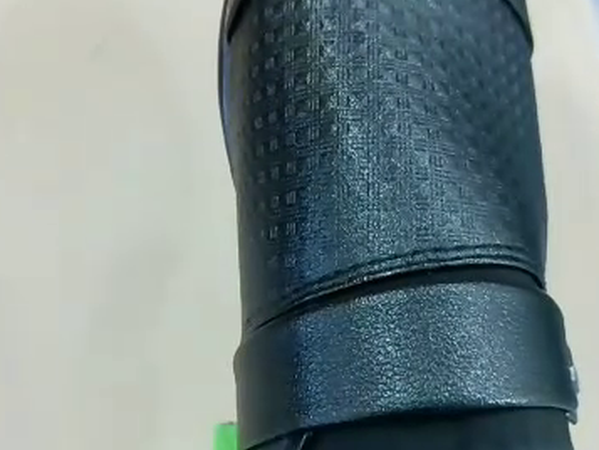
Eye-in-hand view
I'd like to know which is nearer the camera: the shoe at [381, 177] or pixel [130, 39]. shoe at [381, 177]
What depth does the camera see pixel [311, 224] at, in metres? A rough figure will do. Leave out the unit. 0.10
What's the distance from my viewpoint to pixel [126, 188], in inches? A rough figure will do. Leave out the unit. 12
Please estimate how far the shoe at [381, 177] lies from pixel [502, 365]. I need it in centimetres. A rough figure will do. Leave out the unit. 4
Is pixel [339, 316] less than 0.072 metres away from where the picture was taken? nope
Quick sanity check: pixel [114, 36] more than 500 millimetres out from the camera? nope
